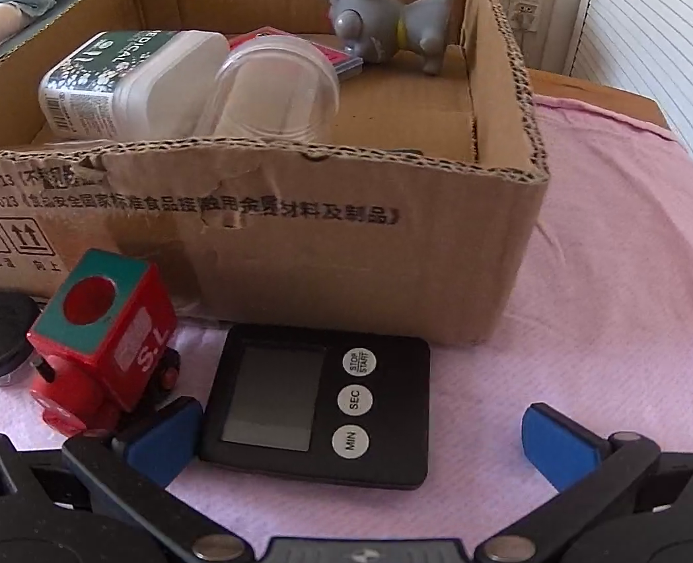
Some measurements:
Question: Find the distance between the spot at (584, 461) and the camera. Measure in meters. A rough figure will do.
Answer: Approximately 0.09 meters.

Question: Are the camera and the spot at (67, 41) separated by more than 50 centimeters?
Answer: No

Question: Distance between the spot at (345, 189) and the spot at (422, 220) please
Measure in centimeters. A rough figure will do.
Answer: That's roughly 2 centimeters.

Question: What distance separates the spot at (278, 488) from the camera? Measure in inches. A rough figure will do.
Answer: 5 inches.

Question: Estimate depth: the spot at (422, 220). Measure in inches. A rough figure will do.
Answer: Roughly 5 inches.

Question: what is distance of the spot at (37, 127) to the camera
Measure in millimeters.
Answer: Somewhere near 235 millimeters.

